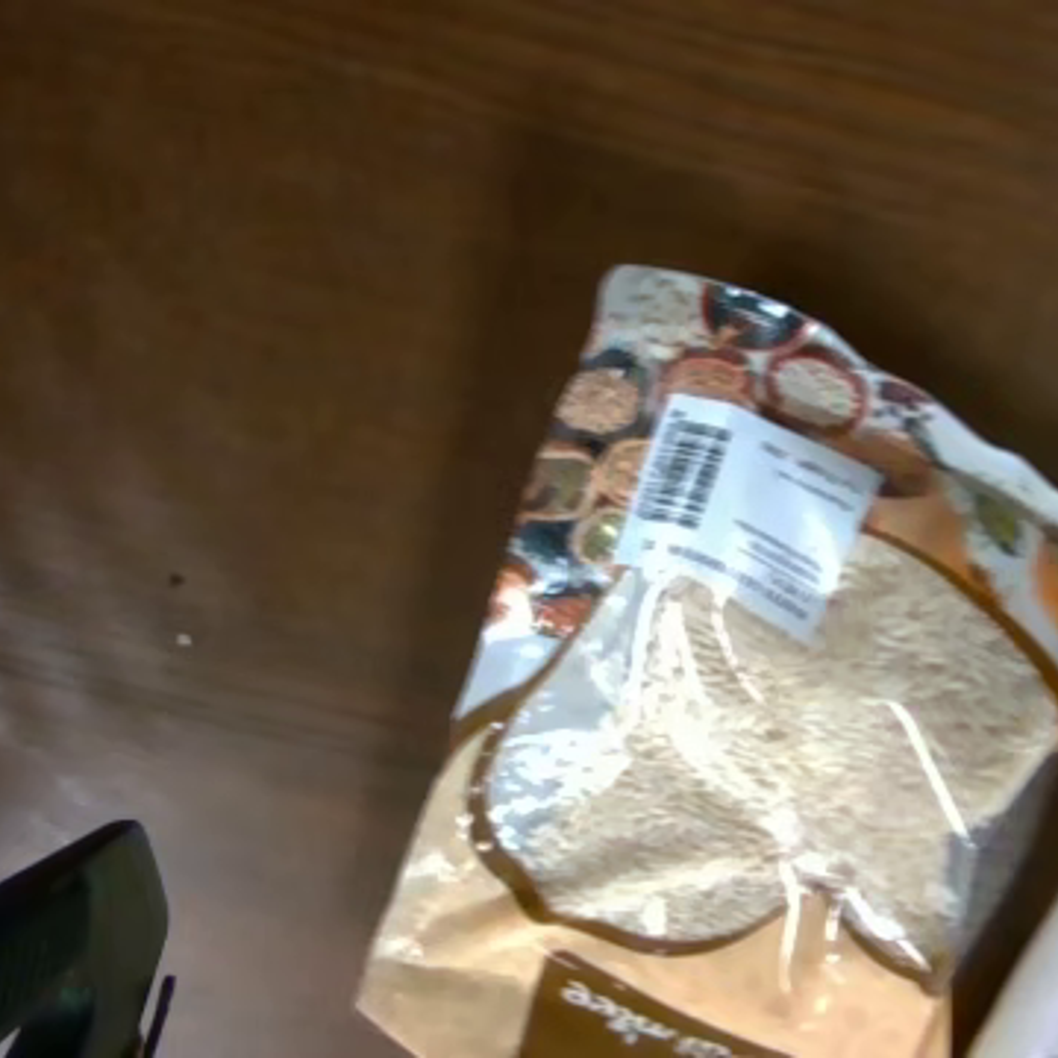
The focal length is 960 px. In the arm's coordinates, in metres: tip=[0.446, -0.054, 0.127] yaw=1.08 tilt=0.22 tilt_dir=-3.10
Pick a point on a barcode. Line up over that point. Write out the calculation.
Barcode: pixel (692, 445)
Where the gripper would land: (700, 546)
Offset right in the picture ≈ -0.002 m
Offset up in the picture ≈ 0.023 m
Picture right, in the arm's axes = (cos(yaw), sin(yaw)) = (cos(1.08), sin(1.08)) = (0.471, 0.882)
Picture up, in the arm's axes = (-sin(yaw), cos(yaw)) = (-0.882, 0.471)
Move = offset right × picture right + offset up × picture up = -0.002 × (0.471, 0.882) + 0.023 × (-0.882, 0.471) = (-0.021, 0.009) m
New position = tip + move = (0.446, -0.054) + (-0.021, 0.009) = (0.425, -0.045) m
Distance to move = √((-0.021)² + 0.009²) = 0.023 m
Lined up already (within 0.02 m)? 0.023 ≥ 0.02, so no
